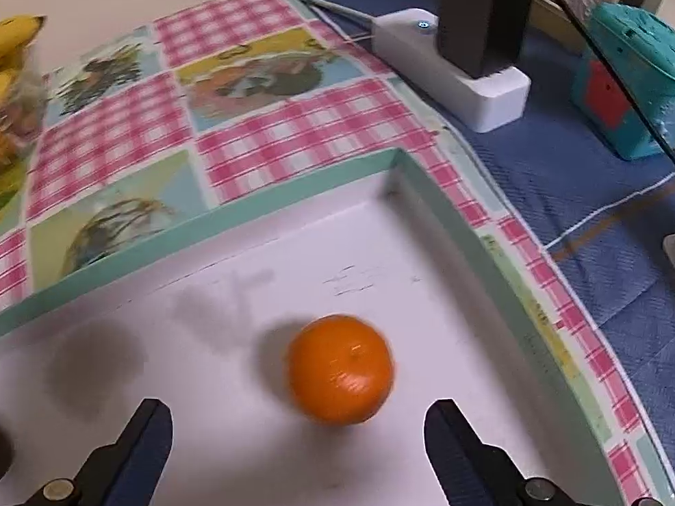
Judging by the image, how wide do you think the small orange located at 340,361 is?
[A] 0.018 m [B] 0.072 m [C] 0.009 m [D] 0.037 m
[D]
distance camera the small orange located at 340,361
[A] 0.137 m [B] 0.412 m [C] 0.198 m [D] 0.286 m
[A]
